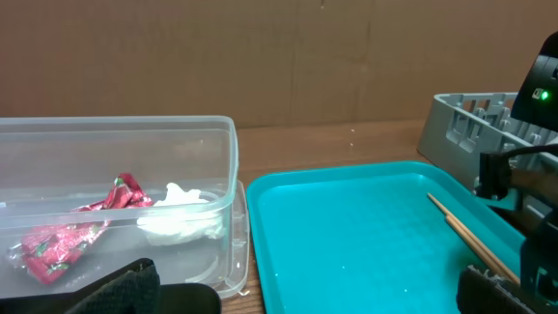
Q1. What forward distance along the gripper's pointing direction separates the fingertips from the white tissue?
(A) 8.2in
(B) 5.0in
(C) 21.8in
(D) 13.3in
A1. (B) 5.0in

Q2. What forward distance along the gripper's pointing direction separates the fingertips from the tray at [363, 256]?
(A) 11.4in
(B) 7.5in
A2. (B) 7.5in

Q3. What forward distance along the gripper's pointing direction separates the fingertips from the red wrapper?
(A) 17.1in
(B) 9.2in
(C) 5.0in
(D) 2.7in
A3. (C) 5.0in

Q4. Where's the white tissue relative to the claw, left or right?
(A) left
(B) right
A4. (A) left

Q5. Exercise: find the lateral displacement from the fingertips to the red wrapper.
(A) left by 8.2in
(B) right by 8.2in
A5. (A) left by 8.2in

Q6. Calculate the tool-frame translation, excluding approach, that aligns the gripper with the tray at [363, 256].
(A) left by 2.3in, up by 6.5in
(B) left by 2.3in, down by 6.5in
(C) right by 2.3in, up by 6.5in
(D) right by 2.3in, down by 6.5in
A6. (D) right by 2.3in, down by 6.5in

